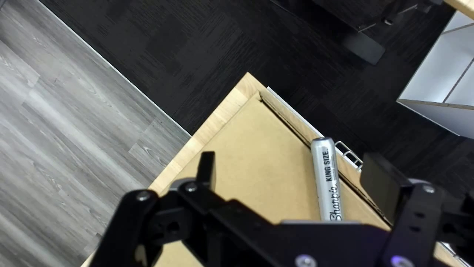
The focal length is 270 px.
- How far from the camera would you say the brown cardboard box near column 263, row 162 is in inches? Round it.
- The brown cardboard box near column 263, row 162 sits 10 inches from the camera.
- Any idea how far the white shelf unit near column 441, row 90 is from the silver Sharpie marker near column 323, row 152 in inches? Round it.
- From the white shelf unit near column 441, row 90 to the silver Sharpie marker near column 323, row 152 it is 35 inches.
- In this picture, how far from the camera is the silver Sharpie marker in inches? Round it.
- The silver Sharpie marker has a depth from the camera of 10 inches.
